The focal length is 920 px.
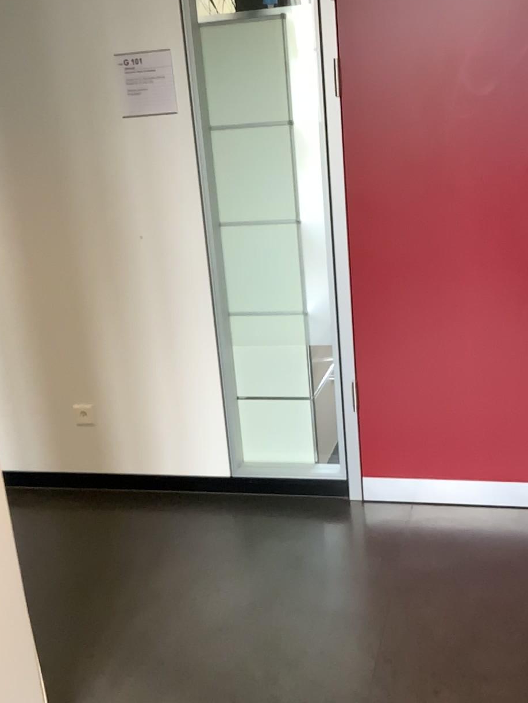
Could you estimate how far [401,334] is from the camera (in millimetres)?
3312

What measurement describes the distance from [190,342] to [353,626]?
130cm

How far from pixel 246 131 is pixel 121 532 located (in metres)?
1.55

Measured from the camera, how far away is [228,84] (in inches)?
131

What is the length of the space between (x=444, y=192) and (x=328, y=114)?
1.56 ft

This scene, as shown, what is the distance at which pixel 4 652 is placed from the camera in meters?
2.11

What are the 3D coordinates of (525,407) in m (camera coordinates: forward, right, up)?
(3.28, 0.94, -0.20)

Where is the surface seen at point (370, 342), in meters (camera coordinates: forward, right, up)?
(3.34, 0.39, 0.03)

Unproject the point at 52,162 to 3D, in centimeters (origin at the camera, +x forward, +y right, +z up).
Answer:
(347, -79, 71)

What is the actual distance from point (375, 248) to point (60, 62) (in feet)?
4.30

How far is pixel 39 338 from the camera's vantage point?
373 cm

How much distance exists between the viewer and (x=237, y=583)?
9.95 ft

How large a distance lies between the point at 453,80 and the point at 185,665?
6.59 ft

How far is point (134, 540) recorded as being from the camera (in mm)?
3382

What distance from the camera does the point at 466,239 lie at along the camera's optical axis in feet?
10.4

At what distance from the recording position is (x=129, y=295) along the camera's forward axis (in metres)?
3.55

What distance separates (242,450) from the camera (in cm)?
372

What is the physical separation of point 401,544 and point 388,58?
1644 mm
